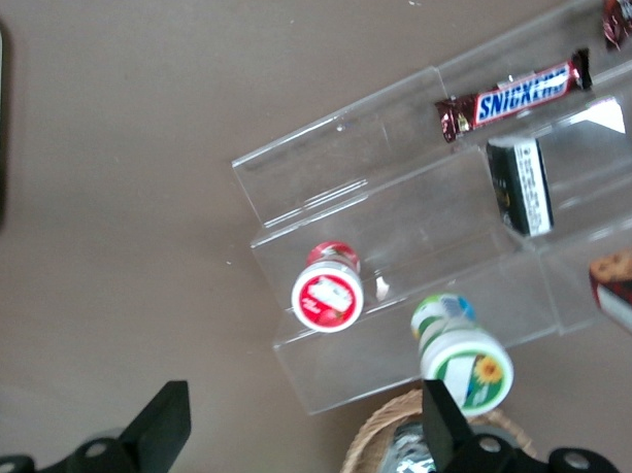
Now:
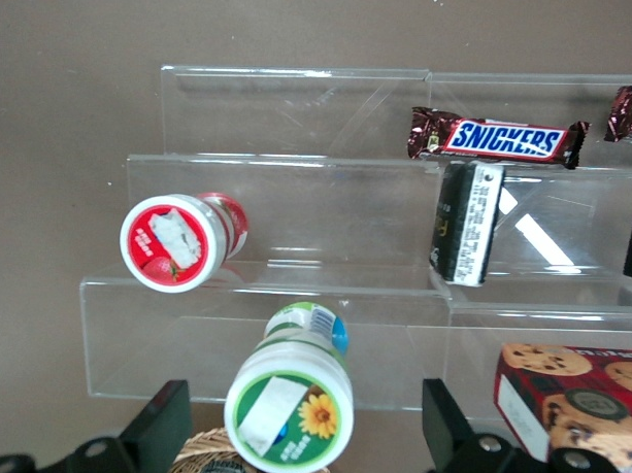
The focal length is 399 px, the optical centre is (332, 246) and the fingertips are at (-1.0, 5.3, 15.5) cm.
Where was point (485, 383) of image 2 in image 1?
[586, 297]
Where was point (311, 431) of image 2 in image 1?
[486, 381]
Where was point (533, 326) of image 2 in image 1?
[607, 242]
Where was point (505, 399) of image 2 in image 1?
[606, 304]
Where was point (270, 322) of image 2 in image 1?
[413, 320]
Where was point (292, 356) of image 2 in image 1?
[453, 342]
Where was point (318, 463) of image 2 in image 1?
[499, 398]
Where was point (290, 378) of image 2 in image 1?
[460, 356]
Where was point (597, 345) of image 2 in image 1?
out of view
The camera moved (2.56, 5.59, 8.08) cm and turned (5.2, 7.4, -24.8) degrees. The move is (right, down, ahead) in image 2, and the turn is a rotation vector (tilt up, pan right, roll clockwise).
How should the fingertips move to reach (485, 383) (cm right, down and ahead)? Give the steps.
In image 1: (586, 297)
Lens distortion: small
With the camera's turn undone = (586, 297) rotated by (-5.2, -7.4, 24.8) degrees = (476, 417)
Disparity in y = 417 - 383 = 34 px
Pixels from centre = 417 - 246 = 171 px
Depth = (focal length * move down - pixels from centre * move ahead) / disparity = (399 * 5.59 - 171 * 8.08) / 34 = (2230.41 - 1381.68) / 34 = 848.73 / 34 = 25.0 cm
Right of the camera = (x - centre x) * depth / focal length = (485 - 332) * 25.0 / 399 = 9.6 cm
Down from the camera = (y - centre y) * depth / focal length = (383 - 246) * 25.0 / 399 = 8.6 cm
Offset = (right, down, depth) - fingertips = (9.6, 8.6, 25.0) - (-1.0, 5.3, 15.5) = (10.6, 3.3, 9.5) cm
Would closing now pinch that exact spot? no
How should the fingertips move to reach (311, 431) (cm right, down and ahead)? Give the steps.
In image 1: (486, 381)
Lens distortion: small
With the camera's turn undone = (486, 381) rotated by (-5.2, -7.4, 24.8) degrees = (358, 459)
Disparity in x = 358 - 311 = 47 px
Pixels from centre = 358 - 332 = 26 px
Depth = (focal length * move right - pixels from centre * move ahead) / disparity = (399 * 2.56 - 26 * 8.08) / 47 = (1021.44 - 210.08) / 47 = 811.36 / 47 = 17.3 cm
Right of the camera = (x - centre x) * depth / focal length = (311 - 332) * 17.3 / 399 = -0.9 cm
Down from the camera = (y - centre y) * depth / focal length = (431 - 246) * 17.3 / 399 = 8.0 cm
Offset = (right, down, depth) - fingertips = (-0.9, 8.0, 17.3) - (-1.0, 5.3, 15.5) = (0.1, 2.7, 1.8) cm
Would closing now pinch that exact spot? no
